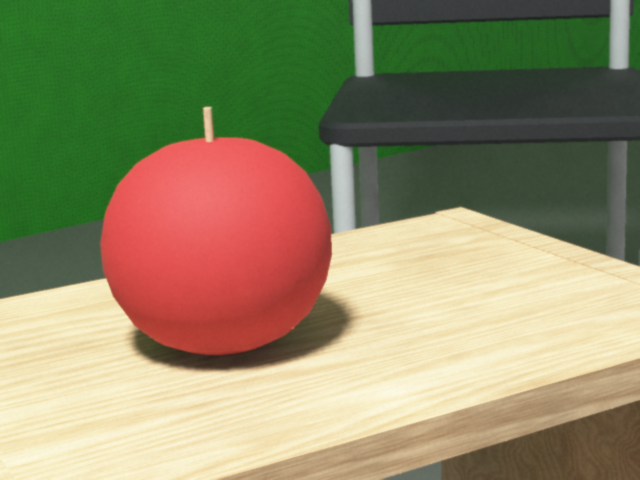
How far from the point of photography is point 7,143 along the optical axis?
9.140 feet

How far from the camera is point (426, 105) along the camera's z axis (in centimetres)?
161.9

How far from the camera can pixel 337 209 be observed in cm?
155.9

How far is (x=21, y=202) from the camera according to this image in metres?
2.834

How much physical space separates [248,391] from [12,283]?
87.99 inches

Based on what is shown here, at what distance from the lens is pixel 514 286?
0.439m

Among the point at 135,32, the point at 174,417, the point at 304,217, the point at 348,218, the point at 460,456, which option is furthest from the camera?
the point at 135,32

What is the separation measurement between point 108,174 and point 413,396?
2.672 metres

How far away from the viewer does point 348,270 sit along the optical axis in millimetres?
466

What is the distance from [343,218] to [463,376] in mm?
1200

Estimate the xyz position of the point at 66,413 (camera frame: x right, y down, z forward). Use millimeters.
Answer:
(-71, 49, 349)

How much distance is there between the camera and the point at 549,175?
10.478 ft

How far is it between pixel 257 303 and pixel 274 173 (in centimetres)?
3.9

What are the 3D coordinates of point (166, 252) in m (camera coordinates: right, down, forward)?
(-0.044, 0.004, 0.354)

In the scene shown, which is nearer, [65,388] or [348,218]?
[65,388]

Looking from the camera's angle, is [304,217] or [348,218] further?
[348,218]

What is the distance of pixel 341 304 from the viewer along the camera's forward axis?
0.429m

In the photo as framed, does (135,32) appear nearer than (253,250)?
No

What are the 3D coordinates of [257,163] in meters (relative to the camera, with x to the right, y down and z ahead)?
(-0.018, -0.023, 0.367)

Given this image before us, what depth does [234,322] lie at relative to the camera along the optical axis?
1.184 ft

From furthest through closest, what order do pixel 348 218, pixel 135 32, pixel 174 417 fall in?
pixel 135 32 → pixel 348 218 → pixel 174 417

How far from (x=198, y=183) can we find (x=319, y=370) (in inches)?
2.62

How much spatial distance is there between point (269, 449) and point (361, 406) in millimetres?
35
